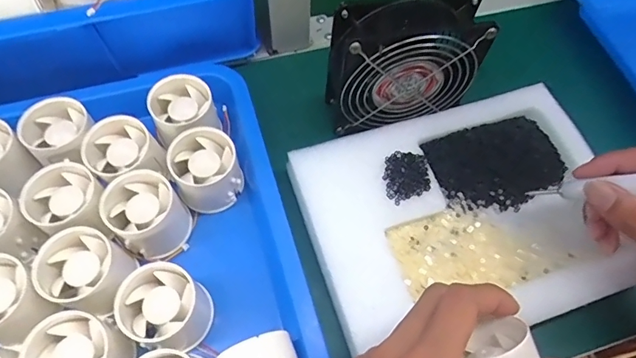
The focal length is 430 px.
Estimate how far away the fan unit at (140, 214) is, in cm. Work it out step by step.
Opposite edges: (118, 176), (174, 254)
Real size ≈ 7.4 cm
Apparent size = √((174 − 118)² + (254 − 176)²) = 96 px
Distance from the camera = focal length × real size ÷ apparent size = 430 × 7.4 ÷ 96 = 33.1 cm
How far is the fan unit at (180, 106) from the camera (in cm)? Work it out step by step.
Opposite edges: (147, 94), (222, 128)
Real size ≈ 7.0 cm
Apparent size = √((222 − 147)² + (128 − 94)²) = 82 px
Distance from the camera = focal length × real size ÷ apparent size = 430 × 7.0 ÷ 82 = 36.7 cm
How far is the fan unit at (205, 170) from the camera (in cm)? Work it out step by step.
Opposite edges: (205, 126), (206, 214)
Real size ≈ 7.1 cm
Apparent size = √((206 − 205)² + (214 − 126)²) = 88 px
Distance from the camera = focal length × real size ÷ apparent size = 430 × 7.1 ÷ 88 = 34.7 cm
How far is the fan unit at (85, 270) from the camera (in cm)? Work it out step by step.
Opposite edges: (33, 260), (113, 308)
Real size ≈ 6.6 cm
Apparent size = √((113 − 33)² + (308 − 260)²) = 93 px
Distance from the camera = focal length × real size ÷ apparent size = 430 × 6.6 ÷ 93 = 30.5 cm
